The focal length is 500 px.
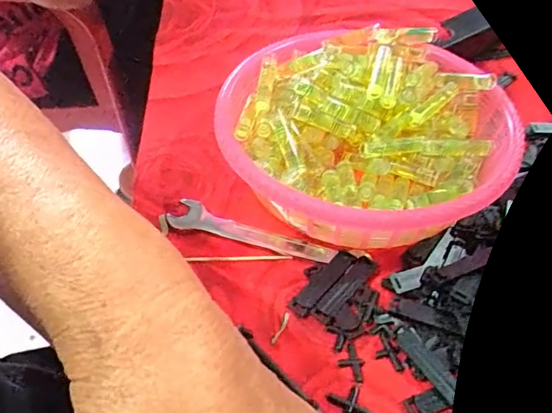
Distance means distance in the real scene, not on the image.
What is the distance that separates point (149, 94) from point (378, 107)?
0.164 m

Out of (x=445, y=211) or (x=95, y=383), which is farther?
(x=445, y=211)

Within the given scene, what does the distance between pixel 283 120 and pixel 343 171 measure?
0.047 meters

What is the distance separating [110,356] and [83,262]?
2.6 cm

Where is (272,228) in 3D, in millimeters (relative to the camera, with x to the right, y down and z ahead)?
(-2, 13, 291)

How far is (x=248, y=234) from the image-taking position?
0.945 feet

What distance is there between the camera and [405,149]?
0.303 meters

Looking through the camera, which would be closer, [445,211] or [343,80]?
[445,211]

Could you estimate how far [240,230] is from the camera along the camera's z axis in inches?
11.39

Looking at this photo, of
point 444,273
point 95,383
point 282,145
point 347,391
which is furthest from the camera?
point 282,145

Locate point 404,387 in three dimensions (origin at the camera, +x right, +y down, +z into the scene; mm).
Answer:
(60, 85, 234)

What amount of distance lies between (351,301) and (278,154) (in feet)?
0.317

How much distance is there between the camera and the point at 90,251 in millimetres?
136

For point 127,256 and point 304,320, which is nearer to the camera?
point 127,256

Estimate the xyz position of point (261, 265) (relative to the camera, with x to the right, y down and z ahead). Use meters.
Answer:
(-0.008, 0.033, 0.278)

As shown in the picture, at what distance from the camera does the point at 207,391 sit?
12.8 cm

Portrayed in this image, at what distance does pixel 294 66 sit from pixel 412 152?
9.2 centimetres

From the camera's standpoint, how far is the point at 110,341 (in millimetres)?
127

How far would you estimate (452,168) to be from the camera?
29.5 cm

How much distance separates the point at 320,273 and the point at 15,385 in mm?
204

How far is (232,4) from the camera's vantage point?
462 millimetres

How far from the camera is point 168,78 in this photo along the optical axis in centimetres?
37.6

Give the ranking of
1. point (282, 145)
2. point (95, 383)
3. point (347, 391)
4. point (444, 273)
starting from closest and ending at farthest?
point (95, 383) → point (347, 391) → point (444, 273) → point (282, 145)
